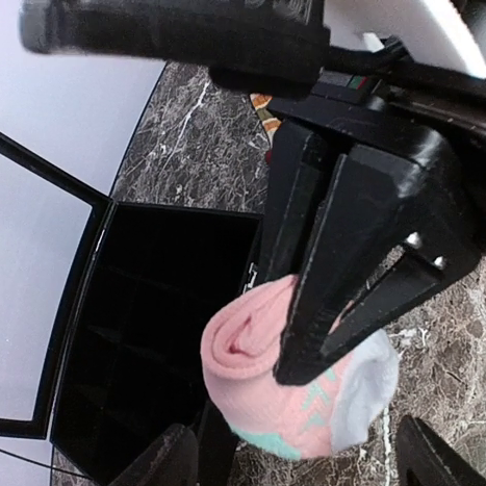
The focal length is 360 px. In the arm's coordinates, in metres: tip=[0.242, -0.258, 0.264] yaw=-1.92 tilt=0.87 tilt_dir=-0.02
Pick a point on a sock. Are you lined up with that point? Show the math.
Sock: at (320, 418)
Where the gripper would land if it went straight down: (334, 426)
Gap right in the image ~ -0.004 m
Gap up in the image ~ 0.004 m
Image right, in the arm's axes = (cos(yaw), sin(yaw)) = (cos(-1.92), sin(-1.92)) = (-0.342, -0.940)
Image up, in the arm's axes = (-sin(yaw), cos(yaw)) = (0.940, -0.342)
Move = gap right * image right + gap up * image up = -0.004 * (-0.342, -0.940) + 0.004 * (0.940, -0.342) = (0.005, 0.002) m
Goal = tip + move = (0.242, -0.258) + (0.005, 0.002) = (0.247, -0.256) m
Distance to move = sqrt(0.005**2 + 0.002**2) = 0.005 m
Lined up (within 0.02 m)? 0.005 < 0.02, so yes
